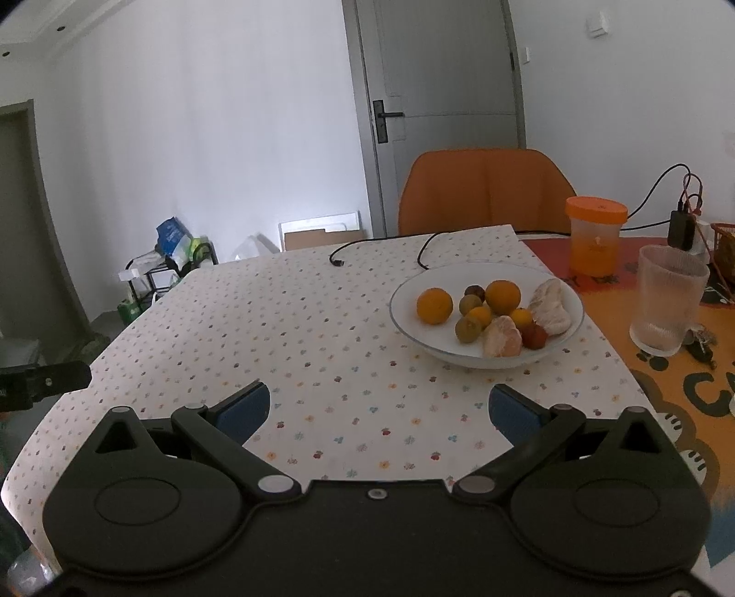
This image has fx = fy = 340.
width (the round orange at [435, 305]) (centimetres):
4
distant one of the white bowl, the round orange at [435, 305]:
white bowl
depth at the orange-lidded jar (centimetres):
40
